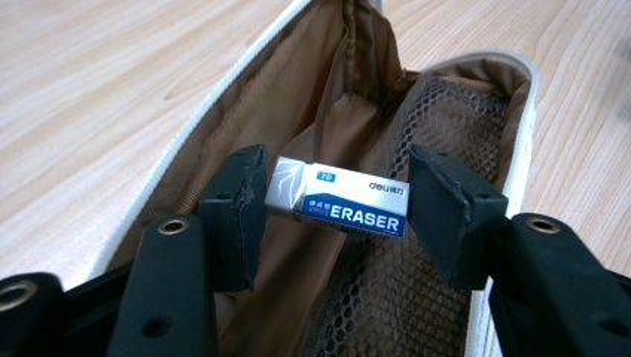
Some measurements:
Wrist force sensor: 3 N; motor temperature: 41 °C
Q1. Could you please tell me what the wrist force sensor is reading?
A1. The wrist force sensor is reading 3 N.

Q2. I need the depth offset of the point at (149, 17) relative to the point at (61, 94), please.
A2. Looks like 3.9 centimetres.

Q3. Between the point at (6, 104) and the pencil pouch located at (223, 112), what's closest to the camera?
A3. That would be the pencil pouch located at (223, 112).

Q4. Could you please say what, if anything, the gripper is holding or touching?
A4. The gripper is holding a Deli eraser in a blue and white sleeve between its two black fingers.

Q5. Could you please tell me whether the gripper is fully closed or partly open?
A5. Partly open

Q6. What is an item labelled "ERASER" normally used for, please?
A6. Rubbing out pencil marks

